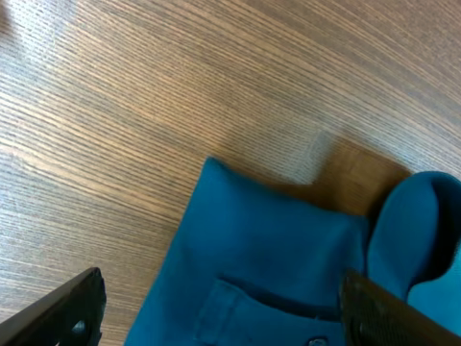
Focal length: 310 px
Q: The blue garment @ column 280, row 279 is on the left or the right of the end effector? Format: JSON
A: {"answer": "right"}
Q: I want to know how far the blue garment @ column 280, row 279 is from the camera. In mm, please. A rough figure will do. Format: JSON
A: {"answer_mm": 221}
